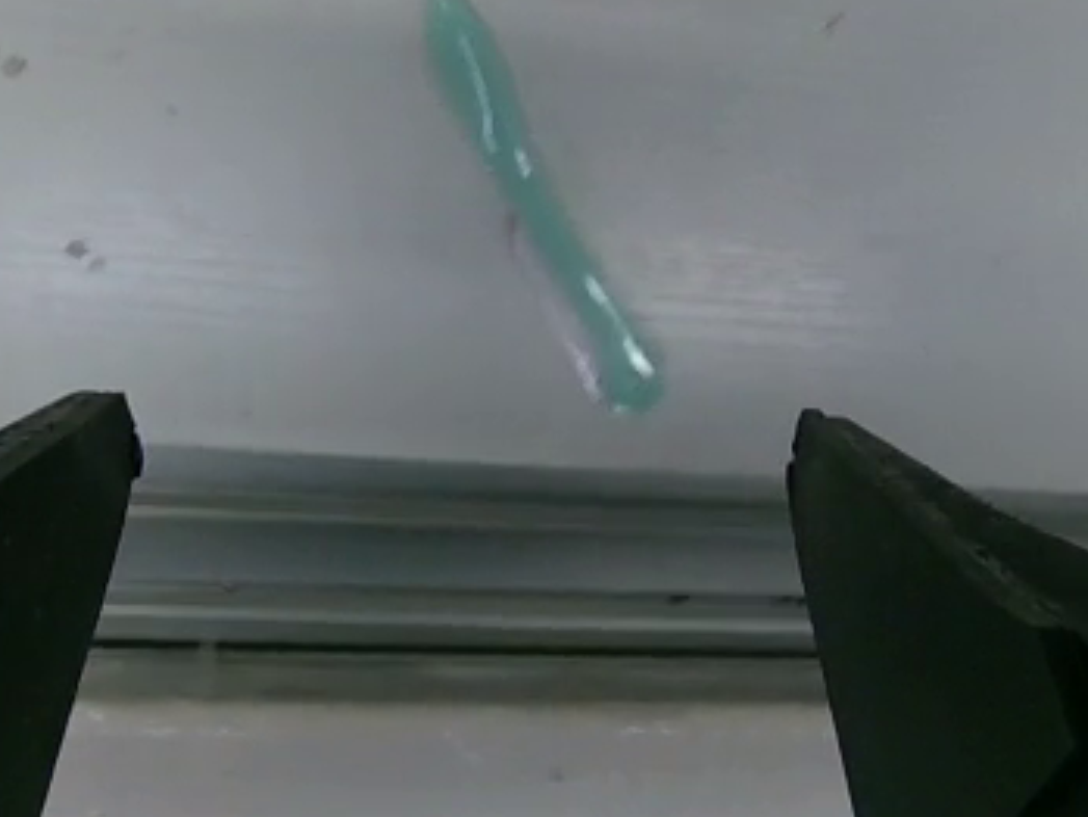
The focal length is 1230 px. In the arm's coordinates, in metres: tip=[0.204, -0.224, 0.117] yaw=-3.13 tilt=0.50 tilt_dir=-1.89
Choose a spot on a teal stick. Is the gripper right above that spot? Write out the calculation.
Teal stick: at (472, 67)
Spot straight below the gripper: (380, 162)
Error right in the image ~ 0.019 m
Error up in the image ~ 0.019 m
Image right, in the arm's axes = (cos(yaw), sin(yaw)) = (cos(-3.13), sin(-3.13)) = (-1.000, -0.012)
Image up, in the arm's axes = (-sin(yaw), cos(yaw)) = (0.012, -1.000)
Move = error right * image right + error up * image up = 0.019 * (-1.000, -0.012) + 0.019 * (0.012, -1.000) = (-0.019, -0.019) m
Target = tip + move = (0.204, -0.224) + (-0.019, -0.019) = (0.185, -0.243) m
Length of the move = sqrt((-0.019)**2 + (-0.019)**2) = 0.027 m
Lined up (within 0.02 m)? 0.027 >= 0.02, so no
